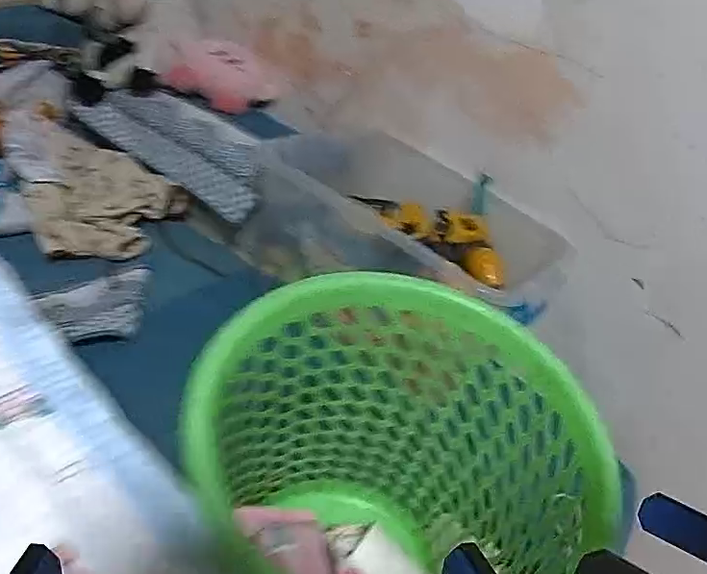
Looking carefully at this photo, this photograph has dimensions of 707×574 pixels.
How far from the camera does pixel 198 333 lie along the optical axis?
0.836 m

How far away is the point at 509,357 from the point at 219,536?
0.253 meters

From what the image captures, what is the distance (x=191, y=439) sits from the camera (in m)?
0.286

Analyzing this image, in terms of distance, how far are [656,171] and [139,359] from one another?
799mm

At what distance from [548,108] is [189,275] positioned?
64.4 centimetres

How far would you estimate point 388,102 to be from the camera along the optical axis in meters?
1.041

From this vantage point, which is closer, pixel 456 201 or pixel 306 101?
pixel 456 201

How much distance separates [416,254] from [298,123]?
0.563 m

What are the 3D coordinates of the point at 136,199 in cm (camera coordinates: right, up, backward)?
(-38.0, 16.6, -100.5)

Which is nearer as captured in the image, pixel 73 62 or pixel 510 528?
pixel 510 528

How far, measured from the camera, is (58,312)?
78.0cm

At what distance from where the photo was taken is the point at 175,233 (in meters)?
1.050

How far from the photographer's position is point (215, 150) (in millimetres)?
1024

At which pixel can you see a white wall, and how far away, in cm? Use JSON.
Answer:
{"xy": [683, 81], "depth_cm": 73.7}

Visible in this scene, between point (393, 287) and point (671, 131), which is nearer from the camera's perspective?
point (393, 287)

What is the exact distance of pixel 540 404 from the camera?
1.329 feet

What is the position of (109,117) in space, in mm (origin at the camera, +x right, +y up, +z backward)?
(-486, 370, -1126)

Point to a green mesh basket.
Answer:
(404, 331)

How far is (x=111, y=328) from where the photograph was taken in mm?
760
